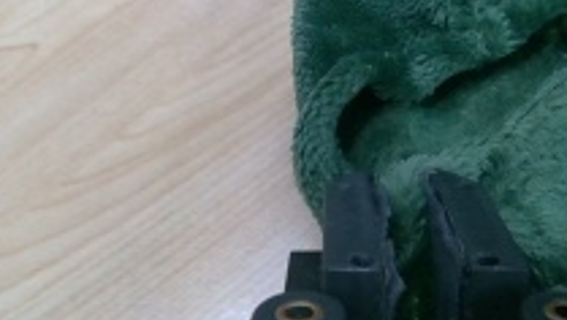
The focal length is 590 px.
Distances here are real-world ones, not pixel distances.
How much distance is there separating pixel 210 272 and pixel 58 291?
1.70 inches

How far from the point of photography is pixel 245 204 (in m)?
0.177

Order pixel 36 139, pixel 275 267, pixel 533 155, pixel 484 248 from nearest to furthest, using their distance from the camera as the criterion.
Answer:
pixel 484 248 → pixel 533 155 → pixel 275 267 → pixel 36 139

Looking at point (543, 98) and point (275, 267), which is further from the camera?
point (275, 267)

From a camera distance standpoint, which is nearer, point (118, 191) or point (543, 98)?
point (543, 98)

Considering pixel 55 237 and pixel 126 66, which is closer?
pixel 55 237

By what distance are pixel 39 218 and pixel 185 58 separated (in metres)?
0.068

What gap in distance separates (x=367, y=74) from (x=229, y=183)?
89 millimetres

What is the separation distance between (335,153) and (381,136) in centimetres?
1.1

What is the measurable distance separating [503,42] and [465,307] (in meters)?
0.056

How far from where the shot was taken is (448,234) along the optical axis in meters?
0.080

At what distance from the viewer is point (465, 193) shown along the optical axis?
0.088m

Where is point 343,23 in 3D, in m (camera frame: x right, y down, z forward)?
(0.012, -0.026, 0.113)

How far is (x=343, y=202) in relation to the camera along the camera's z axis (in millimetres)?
89

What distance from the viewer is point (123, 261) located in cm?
17.3

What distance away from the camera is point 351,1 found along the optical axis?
11.4cm

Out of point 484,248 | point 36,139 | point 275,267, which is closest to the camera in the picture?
point 484,248

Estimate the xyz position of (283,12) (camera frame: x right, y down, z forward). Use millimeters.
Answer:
(1, -51, 207)

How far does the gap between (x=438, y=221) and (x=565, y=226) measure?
2.8 centimetres

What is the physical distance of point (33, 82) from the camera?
0.204m

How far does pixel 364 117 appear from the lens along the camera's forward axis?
105mm

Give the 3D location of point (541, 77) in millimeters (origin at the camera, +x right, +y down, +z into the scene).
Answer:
(51, -16, 113)

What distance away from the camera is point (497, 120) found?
0.346 ft
